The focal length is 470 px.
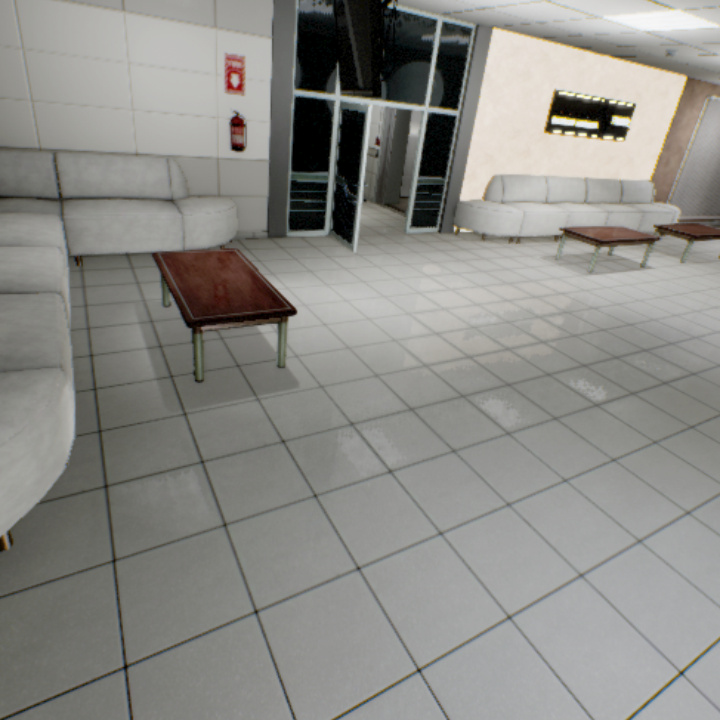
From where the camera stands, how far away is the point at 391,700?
186cm

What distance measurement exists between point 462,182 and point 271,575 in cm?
767

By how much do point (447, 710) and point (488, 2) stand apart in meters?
6.94

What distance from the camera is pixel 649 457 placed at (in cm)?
334

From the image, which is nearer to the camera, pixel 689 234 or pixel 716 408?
pixel 716 408

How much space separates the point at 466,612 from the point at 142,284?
4420mm

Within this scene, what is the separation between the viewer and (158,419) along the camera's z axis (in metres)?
3.13

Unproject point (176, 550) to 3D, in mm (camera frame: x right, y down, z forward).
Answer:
(-867, 892, 2308)

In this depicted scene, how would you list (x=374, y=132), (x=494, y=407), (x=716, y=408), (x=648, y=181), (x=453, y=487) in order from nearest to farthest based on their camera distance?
(x=453, y=487)
(x=494, y=407)
(x=716, y=408)
(x=374, y=132)
(x=648, y=181)

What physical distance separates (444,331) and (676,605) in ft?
9.64

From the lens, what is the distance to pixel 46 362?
2.49m

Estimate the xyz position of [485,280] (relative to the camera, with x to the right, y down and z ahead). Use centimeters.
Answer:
(173, -112, 644)

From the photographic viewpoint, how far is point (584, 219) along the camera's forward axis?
29.6 feet

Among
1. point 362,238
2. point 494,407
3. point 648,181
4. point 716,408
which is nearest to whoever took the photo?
point 494,407

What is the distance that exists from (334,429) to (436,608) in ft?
4.35

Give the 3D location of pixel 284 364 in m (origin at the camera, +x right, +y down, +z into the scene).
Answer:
(-0.61, 0.02, 3.84)

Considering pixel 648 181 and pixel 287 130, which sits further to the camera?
pixel 648 181

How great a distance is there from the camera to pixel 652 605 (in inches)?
91.8

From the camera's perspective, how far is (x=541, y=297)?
605 cm

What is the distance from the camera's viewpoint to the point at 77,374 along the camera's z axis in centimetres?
346

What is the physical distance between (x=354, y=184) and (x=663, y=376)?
14.9ft

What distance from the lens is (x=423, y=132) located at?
24.6 feet

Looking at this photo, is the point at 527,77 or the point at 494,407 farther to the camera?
the point at 527,77
